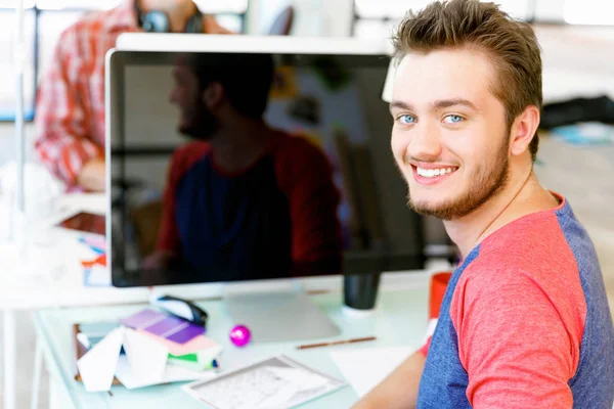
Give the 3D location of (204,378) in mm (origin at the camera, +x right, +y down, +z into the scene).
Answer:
(-169, 287, 1348)

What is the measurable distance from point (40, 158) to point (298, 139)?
55.0 inches

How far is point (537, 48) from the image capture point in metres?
1.11

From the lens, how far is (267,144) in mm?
1492

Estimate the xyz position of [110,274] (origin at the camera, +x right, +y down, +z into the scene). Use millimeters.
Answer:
(-352, 125, 1466)

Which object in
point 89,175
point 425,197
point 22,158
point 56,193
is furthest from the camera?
point 89,175

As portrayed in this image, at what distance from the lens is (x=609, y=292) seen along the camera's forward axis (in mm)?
3574

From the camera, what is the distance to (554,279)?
93cm

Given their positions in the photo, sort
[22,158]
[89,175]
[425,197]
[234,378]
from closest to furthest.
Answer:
[425,197] → [234,378] → [22,158] → [89,175]

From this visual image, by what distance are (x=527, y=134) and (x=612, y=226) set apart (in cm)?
385

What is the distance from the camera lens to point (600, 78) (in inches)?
346

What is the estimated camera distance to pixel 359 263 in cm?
159

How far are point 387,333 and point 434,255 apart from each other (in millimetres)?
190

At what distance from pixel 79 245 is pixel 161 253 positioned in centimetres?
41

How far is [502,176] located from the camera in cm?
108

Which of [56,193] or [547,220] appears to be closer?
[547,220]

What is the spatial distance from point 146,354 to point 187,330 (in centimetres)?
15

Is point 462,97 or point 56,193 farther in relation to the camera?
point 56,193

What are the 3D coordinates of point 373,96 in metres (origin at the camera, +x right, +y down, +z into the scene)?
(0.12, -0.20, 1.55)

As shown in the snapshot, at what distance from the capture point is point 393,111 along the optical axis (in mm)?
1135

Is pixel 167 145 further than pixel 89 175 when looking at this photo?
No

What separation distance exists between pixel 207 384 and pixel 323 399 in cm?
19

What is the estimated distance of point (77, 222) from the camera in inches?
76.5
